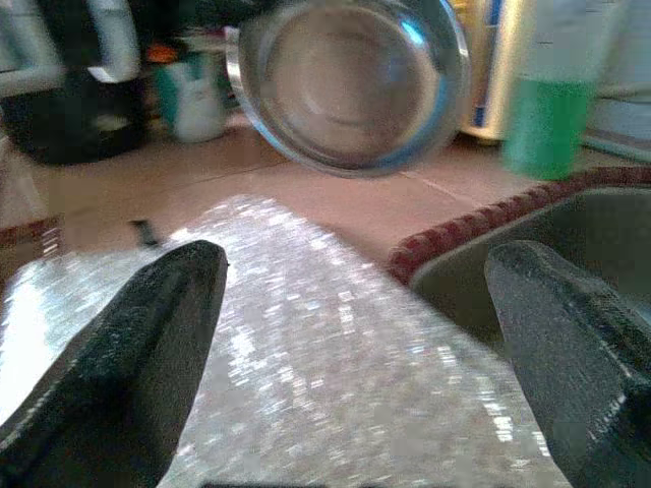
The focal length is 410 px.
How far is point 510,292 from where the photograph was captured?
0.291 ft

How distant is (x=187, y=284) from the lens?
0.075 m

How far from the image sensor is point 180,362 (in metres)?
0.071

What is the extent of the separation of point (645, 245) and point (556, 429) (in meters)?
0.385

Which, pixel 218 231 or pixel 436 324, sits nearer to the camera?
pixel 436 324

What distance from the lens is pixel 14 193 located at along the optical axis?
37.7cm

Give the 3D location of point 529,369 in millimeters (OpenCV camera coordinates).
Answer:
(41, 26, 81)

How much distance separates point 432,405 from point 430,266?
5.39 inches

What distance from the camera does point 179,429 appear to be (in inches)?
2.85

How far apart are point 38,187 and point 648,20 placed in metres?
0.616

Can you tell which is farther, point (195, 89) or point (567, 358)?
point (195, 89)

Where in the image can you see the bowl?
(351, 76)

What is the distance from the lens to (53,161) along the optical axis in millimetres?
425

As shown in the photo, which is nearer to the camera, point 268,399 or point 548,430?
point 548,430

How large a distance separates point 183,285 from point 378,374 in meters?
0.107

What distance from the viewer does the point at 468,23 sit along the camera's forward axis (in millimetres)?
367

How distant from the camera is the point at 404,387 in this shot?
154 millimetres

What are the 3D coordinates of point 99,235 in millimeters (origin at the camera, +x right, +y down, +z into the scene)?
(-168, -2, 302)
